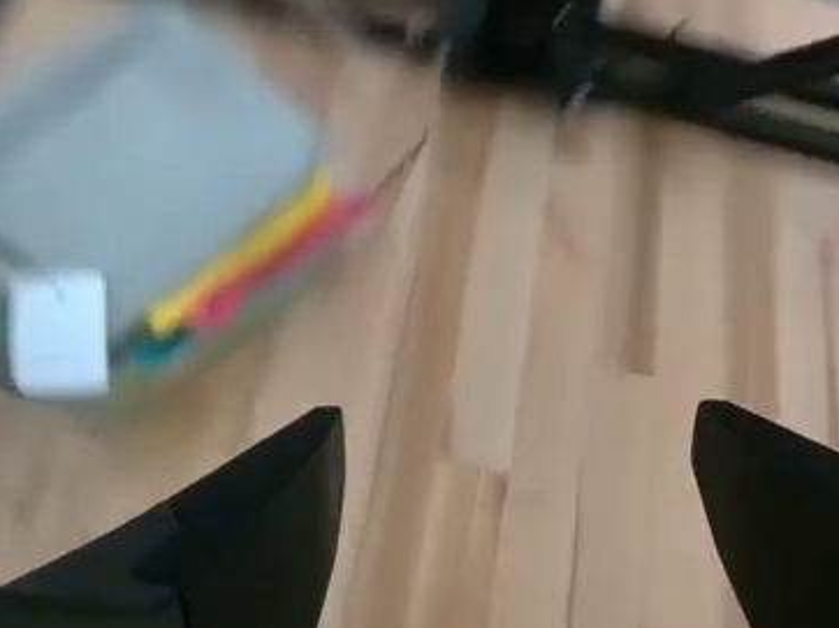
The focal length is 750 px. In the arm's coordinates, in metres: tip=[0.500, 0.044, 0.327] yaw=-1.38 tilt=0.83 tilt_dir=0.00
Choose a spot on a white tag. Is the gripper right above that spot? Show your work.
White tag: at (56, 300)
Where the gripper would land: (345, 615)
Offset right in the image ≈ -0.135 m
Offset up in the image ≈ 0.108 m
Image right, in the arm's axes = (cos(yaw), sin(yaw)) = (cos(-1.38), sin(-1.38)) = (0.190, -0.982)
Image up, in the arm's axes = (-sin(yaw), cos(yaw)) = (0.982, 0.190)
Move = offset right × image right + offset up × image up = -0.135 × (0.190, -0.982) + 0.108 × (0.982, 0.190) = (0.080, 0.153) m
Target = tip + move = (0.500, 0.044) + (0.080, 0.153) = (0.580, 0.197) m
Distance to move = √(0.080² + 0.153²) = 0.173 m
Lined up (within 0.02 m)? 0.173 ≥ 0.02, so no
